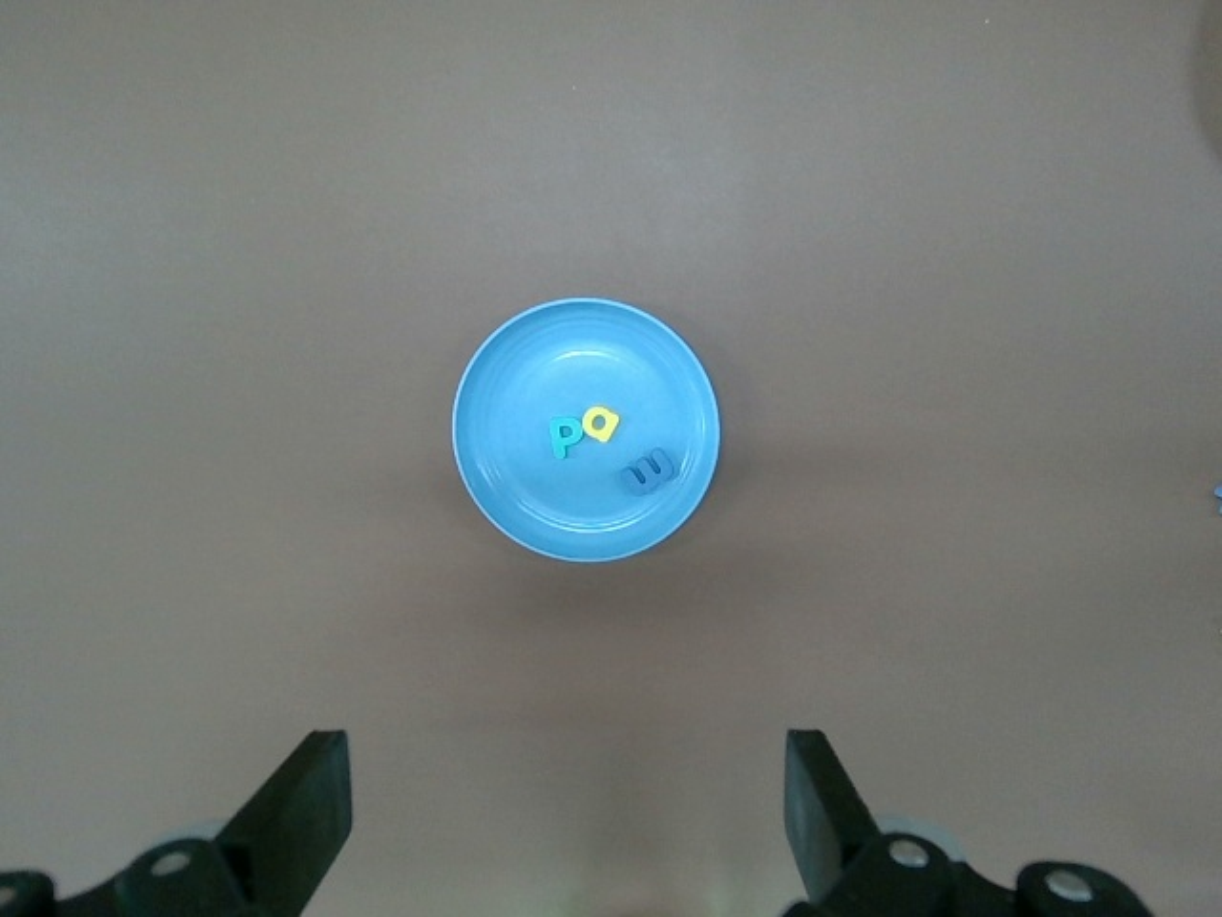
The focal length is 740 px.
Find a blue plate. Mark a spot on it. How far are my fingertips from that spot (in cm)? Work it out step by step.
Where the fingertips would meet: at (570, 746), depth ≈ 16.4 cm
Blue plate: at (587, 428), depth ≈ 56.1 cm
Ahead = object depth - fingertip depth = 56.1 - 16.4 = 39.7 cm
Right of the fingertips ≈ -1.2 cm
Down from the fingertips ≈ -9.1 cm
Total distance = sqrt(ahead^2 + right^2 + down^2) = sqrt(39.7^2 + (-1.2)^2 + (-9.1)^2) = 40.7 cm
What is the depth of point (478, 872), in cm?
65.7
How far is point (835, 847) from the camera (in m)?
0.115
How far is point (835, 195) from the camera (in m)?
0.530
